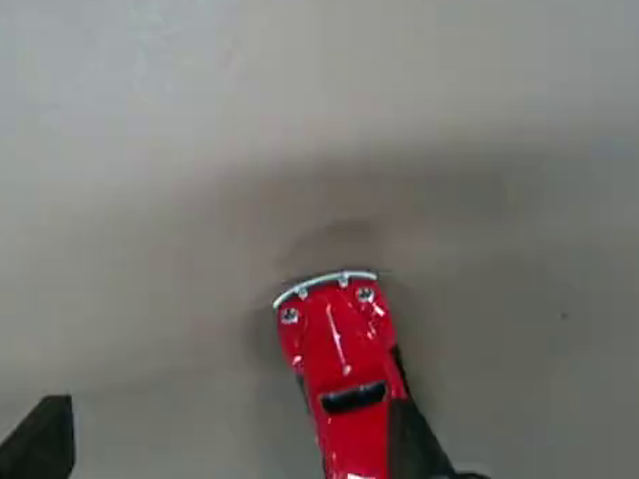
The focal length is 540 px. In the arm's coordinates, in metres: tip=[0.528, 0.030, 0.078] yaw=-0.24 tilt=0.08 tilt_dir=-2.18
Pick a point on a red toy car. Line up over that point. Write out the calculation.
Red toy car: at (334, 320)
Going straight down, the gripper lands at: (251, 313)
Error right in the picture ≈ 0.034 m
Error up in the picture ≈ 0.006 m
Picture right, in the arm's axes = (cos(yaw), sin(yaw)) = (cos(-0.24), sin(-0.24)) = (0.971, -0.238)
Picture up, in the arm's axes = (-sin(yaw), cos(yaw)) = (0.238, 0.971)
Move = error right × picture right + error up × picture up = 0.034 × (0.971, -0.238) + 0.006 × (0.238, 0.971) = (0.034, -0.002) m
Target = tip + move = (0.528, 0.030) + (0.034, -0.002) = (0.562, 0.028) m
Distance to move = √(0.034² + (-0.002)²) = 0.034 m
Lined up before moving (within 0.02 m)? 0.034 ≥ 0.02, so no
